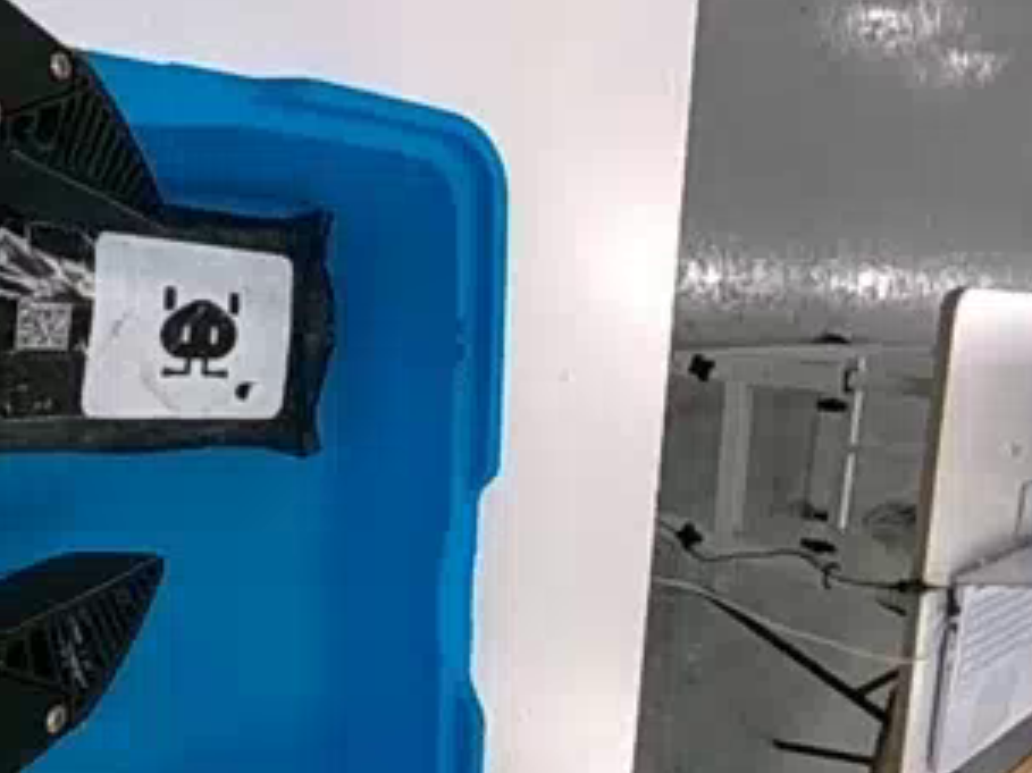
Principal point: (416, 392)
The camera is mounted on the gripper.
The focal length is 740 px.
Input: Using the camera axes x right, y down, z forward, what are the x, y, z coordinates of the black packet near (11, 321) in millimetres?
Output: (-108, -19, 195)
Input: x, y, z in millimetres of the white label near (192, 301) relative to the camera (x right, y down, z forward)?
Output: (-69, -28, 227)
